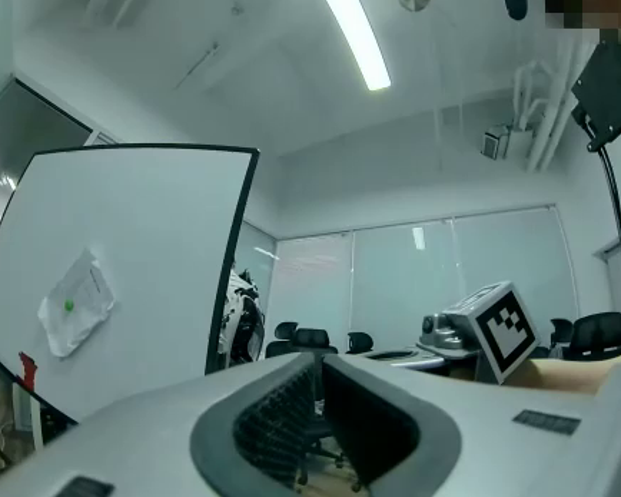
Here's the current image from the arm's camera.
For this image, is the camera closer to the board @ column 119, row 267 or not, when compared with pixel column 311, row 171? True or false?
True

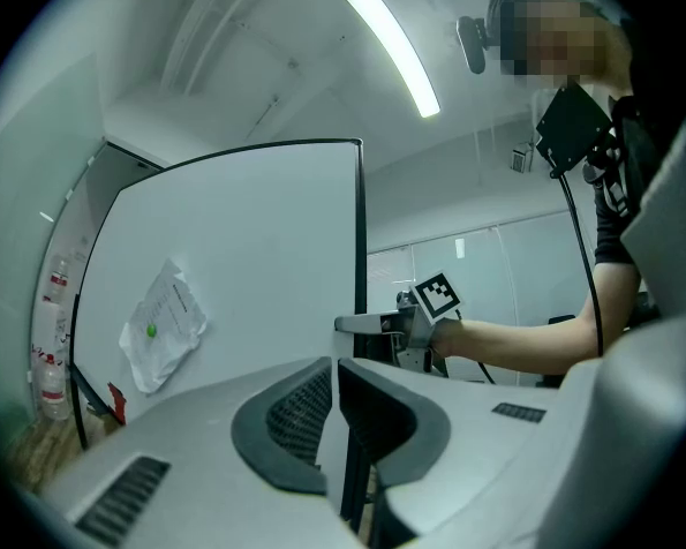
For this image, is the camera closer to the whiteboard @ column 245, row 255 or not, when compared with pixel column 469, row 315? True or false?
True

